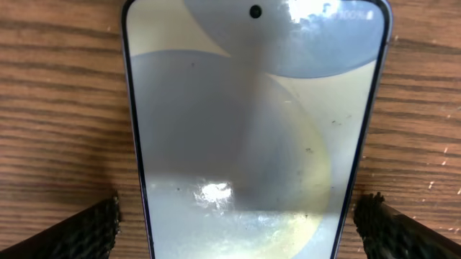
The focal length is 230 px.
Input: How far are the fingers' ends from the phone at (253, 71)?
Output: 0.057 m.
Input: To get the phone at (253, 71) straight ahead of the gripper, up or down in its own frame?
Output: Up.
